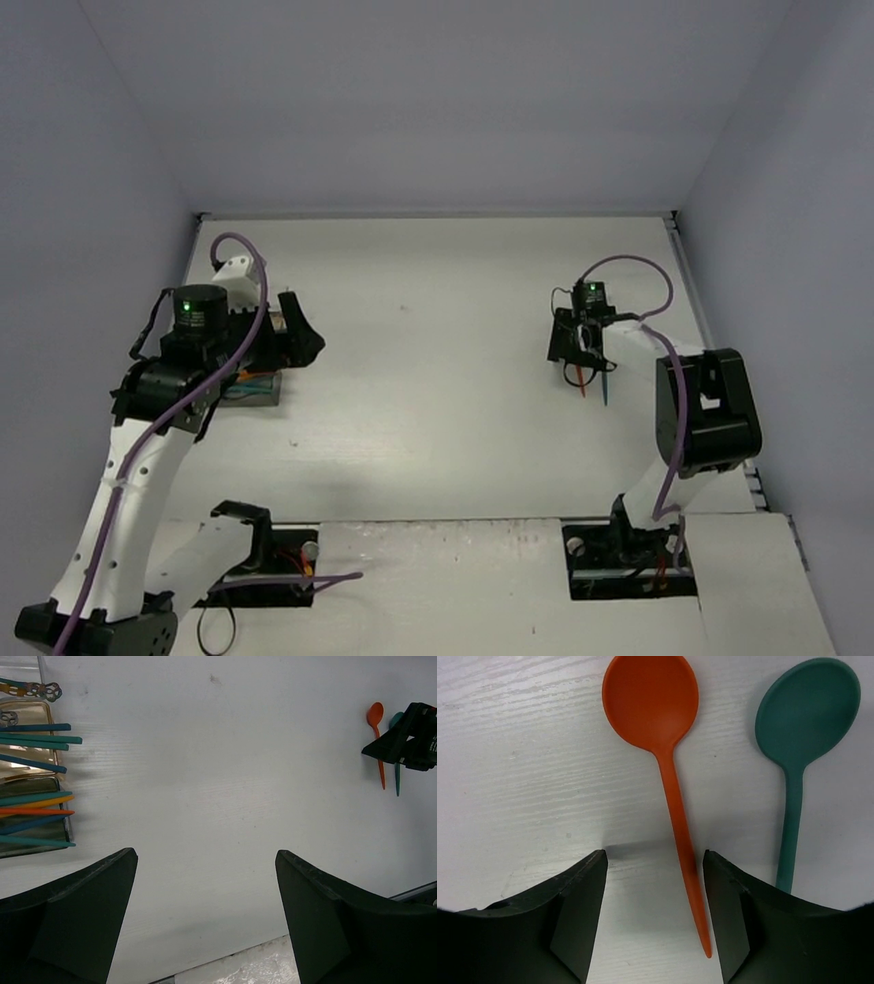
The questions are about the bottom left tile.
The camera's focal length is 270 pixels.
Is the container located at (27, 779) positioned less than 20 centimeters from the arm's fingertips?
no
